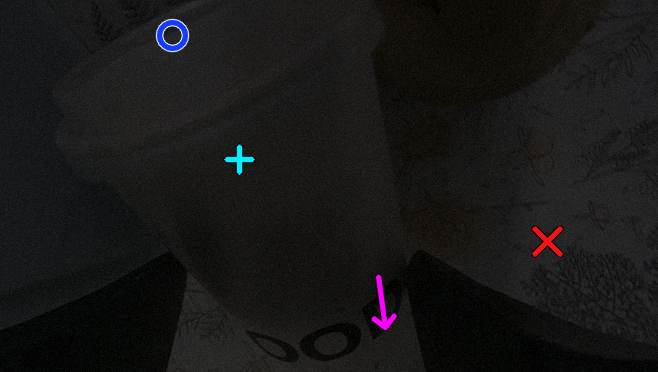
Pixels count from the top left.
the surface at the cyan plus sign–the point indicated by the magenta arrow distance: 8.6 cm
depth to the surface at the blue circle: 8.6 cm
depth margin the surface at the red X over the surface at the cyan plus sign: 9.3 cm
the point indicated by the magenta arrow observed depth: 15.0 cm
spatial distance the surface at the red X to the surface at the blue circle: 16.7 cm
